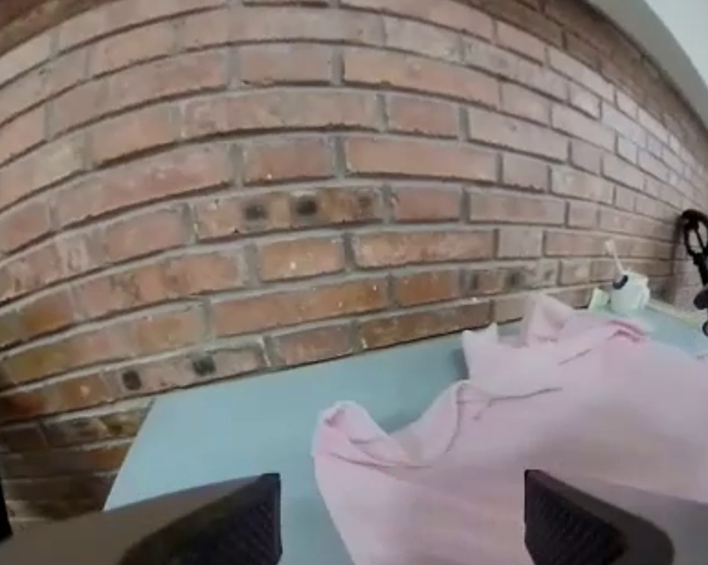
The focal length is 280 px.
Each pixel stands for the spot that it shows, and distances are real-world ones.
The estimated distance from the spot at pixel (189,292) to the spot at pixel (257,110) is 0.23 metres.
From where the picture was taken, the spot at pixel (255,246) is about 0.34 metres away.
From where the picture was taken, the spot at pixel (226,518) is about 0.05 metres away.
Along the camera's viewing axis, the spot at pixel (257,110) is 0.31 metres out.
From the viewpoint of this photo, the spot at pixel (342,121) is 0.34 metres away.
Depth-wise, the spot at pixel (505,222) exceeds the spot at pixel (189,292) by 0.09 metres.
